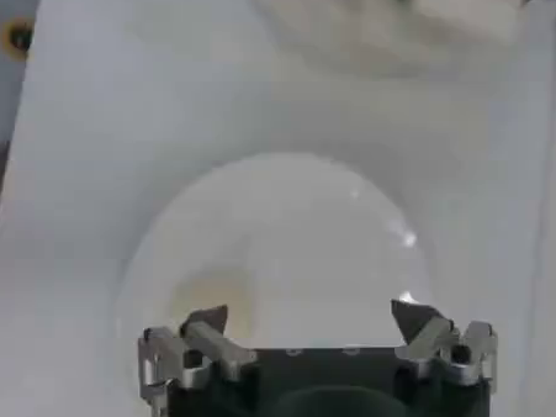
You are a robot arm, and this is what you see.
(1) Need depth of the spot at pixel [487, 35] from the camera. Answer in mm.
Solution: 258 mm.
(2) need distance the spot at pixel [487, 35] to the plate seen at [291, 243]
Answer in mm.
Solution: 243 mm.
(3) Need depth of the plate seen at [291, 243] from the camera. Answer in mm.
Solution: 404 mm.
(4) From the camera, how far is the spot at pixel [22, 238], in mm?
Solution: 342 mm.
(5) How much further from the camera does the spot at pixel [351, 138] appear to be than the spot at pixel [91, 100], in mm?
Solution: 73 mm.
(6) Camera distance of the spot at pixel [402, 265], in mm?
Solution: 432 mm.
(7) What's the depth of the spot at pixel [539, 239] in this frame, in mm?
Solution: 507 mm.
